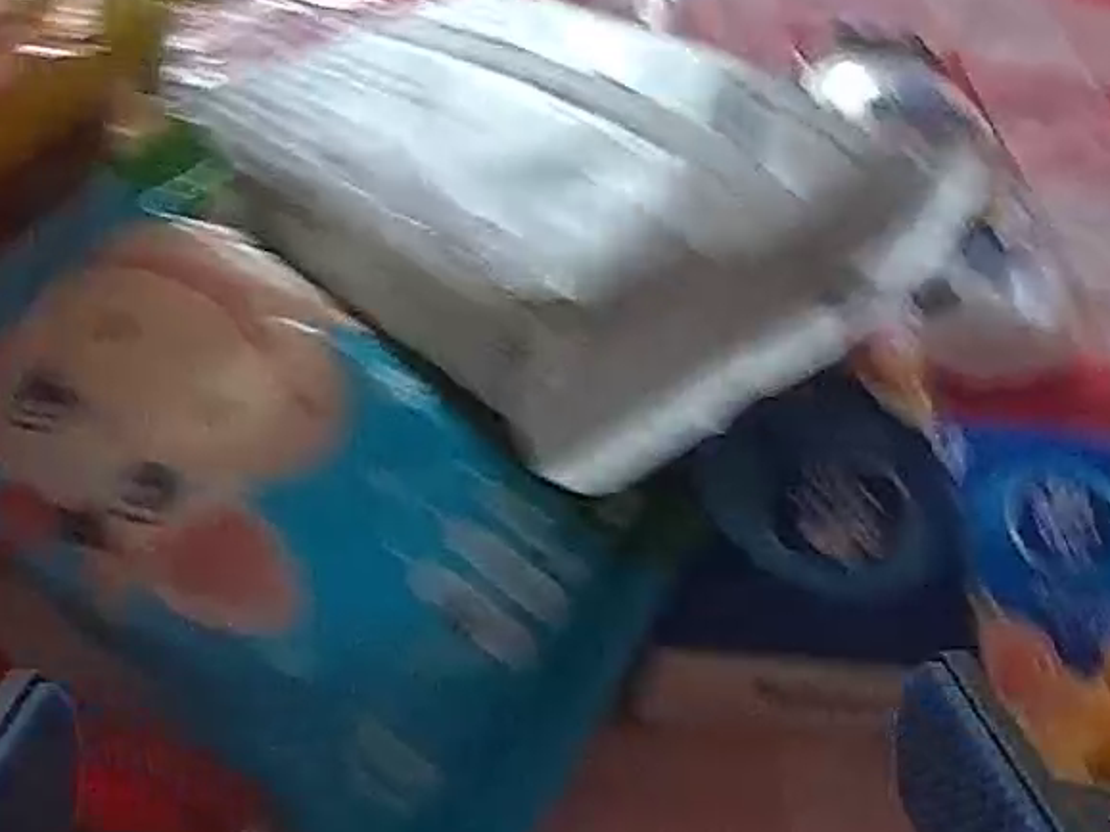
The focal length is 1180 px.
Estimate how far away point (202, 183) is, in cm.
17.6
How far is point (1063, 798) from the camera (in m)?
0.083
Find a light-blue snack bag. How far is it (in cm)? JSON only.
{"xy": [347, 597], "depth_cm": 14.0}
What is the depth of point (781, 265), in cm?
16.5
